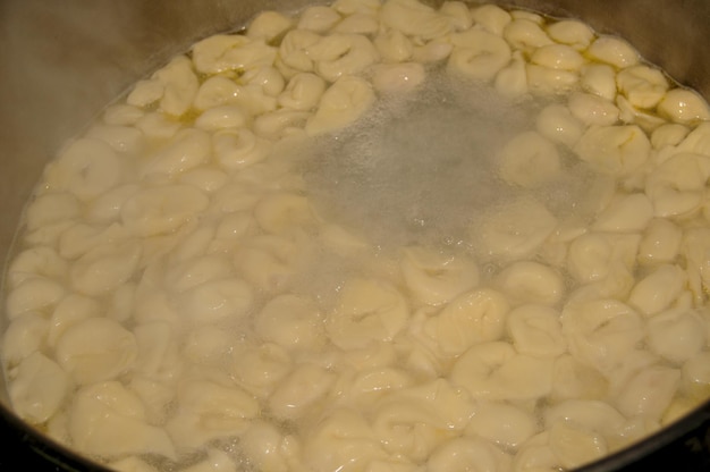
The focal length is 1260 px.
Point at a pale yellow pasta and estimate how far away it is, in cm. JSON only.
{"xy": [115, 422], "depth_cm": 40.0}
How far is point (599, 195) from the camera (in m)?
0.449
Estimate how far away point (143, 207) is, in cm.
45.9
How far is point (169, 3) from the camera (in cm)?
52.2
